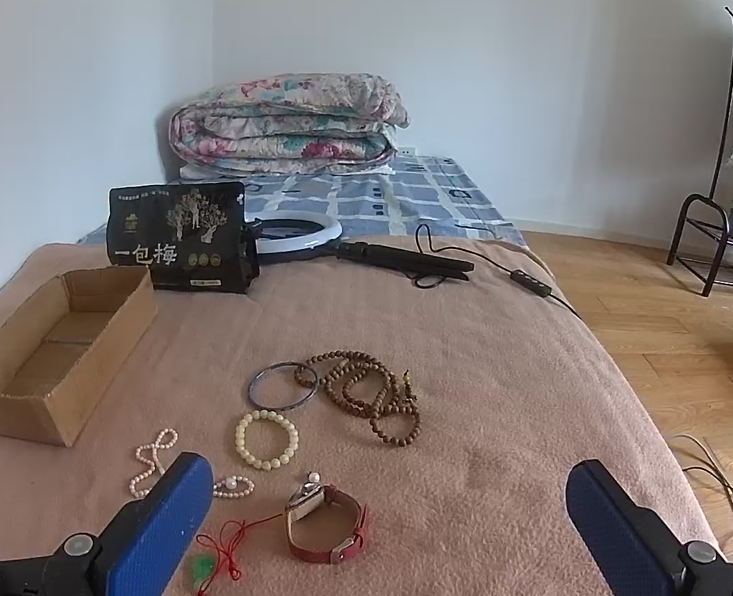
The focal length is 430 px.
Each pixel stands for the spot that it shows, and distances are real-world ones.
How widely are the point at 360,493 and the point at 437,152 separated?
5.408 ft

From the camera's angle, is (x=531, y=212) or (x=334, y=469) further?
(x=531, y=212)

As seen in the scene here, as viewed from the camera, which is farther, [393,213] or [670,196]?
[670,196]

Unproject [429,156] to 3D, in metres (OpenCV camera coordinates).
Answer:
(0.262, -0.602, 1.730)

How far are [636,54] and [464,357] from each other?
1.899 metres

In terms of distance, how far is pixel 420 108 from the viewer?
164.1cm

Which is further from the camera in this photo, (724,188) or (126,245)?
(724,188)

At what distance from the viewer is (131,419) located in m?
0.350

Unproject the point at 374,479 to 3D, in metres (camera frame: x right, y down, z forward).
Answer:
(0.005, 0.141, 0.312)

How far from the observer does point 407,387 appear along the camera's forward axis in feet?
1.290

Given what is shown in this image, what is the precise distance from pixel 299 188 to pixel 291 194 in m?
0.060

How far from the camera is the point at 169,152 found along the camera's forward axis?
129.6 centimetres

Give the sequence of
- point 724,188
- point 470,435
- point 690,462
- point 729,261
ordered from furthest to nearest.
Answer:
1. point 729,261
2. point 724,188
3. point 690,462
4. point 470,435

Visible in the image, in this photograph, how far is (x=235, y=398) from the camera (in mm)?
386

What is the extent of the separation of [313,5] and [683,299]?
6.175ft

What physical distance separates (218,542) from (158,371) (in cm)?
22.2

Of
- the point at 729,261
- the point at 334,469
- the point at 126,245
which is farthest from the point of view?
the point at 729,261

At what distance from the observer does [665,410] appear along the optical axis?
823 millimetres

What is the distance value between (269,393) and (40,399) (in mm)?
219

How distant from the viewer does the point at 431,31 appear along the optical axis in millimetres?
1484

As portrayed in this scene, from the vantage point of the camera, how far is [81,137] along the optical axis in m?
0.809

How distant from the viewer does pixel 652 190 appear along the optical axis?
5.689 ft

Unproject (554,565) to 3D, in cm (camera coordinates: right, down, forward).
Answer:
(13.1, 18.5, 23.4)
